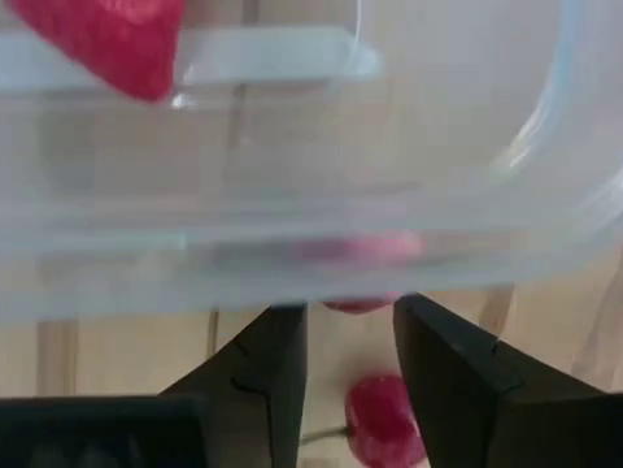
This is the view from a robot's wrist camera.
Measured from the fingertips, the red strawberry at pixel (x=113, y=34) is 7.9cm away.
